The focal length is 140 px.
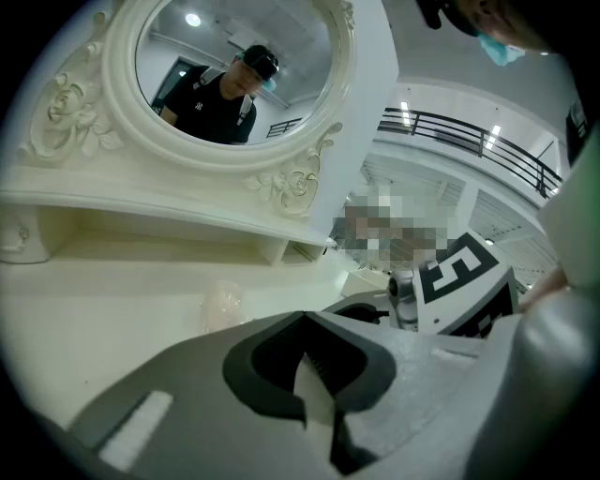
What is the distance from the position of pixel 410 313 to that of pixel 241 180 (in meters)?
0.326

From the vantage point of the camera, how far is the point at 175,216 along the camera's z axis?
0.129 metres

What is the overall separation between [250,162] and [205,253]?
0.191m

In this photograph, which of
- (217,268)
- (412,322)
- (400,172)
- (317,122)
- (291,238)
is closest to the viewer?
(412,322)

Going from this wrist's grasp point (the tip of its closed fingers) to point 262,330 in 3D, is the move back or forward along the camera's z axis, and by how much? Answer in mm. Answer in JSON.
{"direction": "back", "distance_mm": 39}

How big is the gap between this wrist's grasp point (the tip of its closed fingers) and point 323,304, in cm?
15.8

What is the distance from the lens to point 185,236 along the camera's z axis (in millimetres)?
227

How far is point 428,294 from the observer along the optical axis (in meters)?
0.070

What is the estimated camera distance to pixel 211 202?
230mm

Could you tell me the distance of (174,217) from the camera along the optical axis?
128mm

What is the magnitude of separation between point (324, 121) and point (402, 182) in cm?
336.9

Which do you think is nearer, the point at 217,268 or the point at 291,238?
the point at 217,268

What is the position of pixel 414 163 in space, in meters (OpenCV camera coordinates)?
(1.787, -1.232, 1.720)

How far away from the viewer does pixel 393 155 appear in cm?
191.1

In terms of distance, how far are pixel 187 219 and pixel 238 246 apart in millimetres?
168

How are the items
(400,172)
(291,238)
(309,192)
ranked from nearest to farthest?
(291,238)
(309,192)
(400,172)

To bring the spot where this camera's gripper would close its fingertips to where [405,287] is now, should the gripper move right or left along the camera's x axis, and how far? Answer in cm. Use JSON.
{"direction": "right", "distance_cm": 7.9}

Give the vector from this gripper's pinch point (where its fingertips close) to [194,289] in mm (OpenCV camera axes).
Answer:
(-146, 8, 43)

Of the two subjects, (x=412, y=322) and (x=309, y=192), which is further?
(x=309, y=192)

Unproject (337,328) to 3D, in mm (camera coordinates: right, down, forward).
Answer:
(22, 52, 75)

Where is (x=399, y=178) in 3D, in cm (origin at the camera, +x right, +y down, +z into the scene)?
(222.6, -142.9, 268.6)

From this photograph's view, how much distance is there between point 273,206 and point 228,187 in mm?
119

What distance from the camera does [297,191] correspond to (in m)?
0.346

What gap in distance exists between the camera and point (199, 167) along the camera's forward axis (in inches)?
7.61

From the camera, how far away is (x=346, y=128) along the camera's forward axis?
0.438 m

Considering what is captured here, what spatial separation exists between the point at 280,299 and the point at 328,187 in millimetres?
466
